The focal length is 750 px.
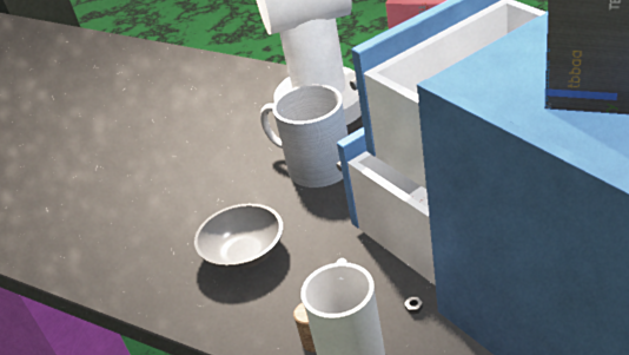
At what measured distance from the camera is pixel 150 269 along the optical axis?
910 mm

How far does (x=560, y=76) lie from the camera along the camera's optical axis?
532mm

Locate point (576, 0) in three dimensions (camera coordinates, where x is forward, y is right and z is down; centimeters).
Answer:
(49.2, 17.6, -11.9)

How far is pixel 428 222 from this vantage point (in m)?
0.742

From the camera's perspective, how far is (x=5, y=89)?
1.321 metres

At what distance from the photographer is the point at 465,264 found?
685mm

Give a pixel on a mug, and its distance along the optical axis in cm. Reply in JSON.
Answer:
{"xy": [349, 333], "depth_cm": 67.3}

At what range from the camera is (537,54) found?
2.022ft

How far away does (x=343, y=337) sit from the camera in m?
0.676

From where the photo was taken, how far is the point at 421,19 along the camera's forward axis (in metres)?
0.723

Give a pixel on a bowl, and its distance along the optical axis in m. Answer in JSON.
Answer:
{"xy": [239, 236], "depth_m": 0.923}
